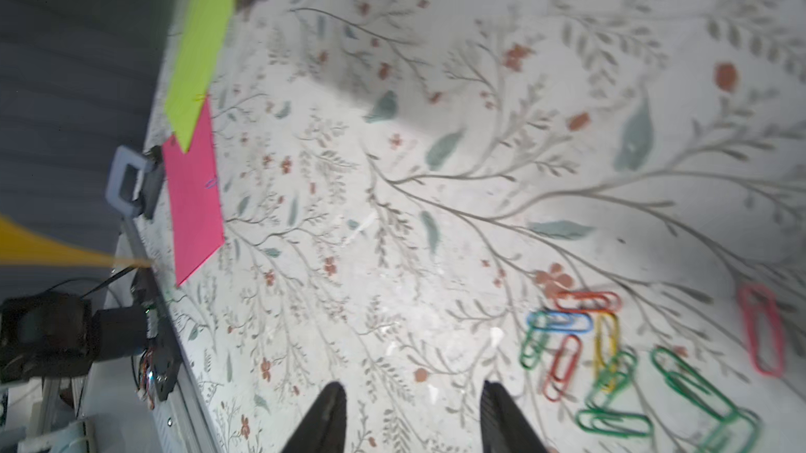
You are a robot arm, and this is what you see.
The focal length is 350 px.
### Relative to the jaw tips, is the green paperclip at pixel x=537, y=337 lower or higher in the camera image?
In the camera image, the green paperclip at pixel x=537, y=337 appears higher than the jaw tips.

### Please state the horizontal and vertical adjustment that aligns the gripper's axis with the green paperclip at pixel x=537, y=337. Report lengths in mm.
Move 54 mm right and 34 mm down.

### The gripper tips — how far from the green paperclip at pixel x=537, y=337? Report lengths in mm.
Looks like 84 mm.

